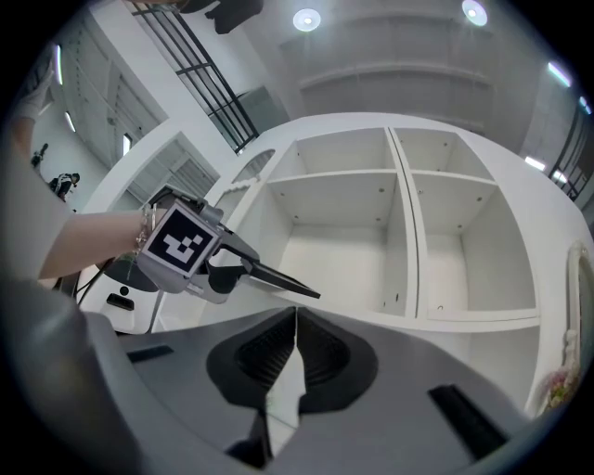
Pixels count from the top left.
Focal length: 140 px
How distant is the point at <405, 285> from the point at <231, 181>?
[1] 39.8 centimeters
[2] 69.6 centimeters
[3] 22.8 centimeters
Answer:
[2]
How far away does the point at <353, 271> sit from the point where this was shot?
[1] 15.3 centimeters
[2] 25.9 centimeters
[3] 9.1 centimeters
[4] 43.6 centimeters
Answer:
[4]
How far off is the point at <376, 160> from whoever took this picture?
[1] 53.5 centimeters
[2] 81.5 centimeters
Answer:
[1]
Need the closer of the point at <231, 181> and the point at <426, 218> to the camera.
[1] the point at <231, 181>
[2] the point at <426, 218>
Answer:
[2]
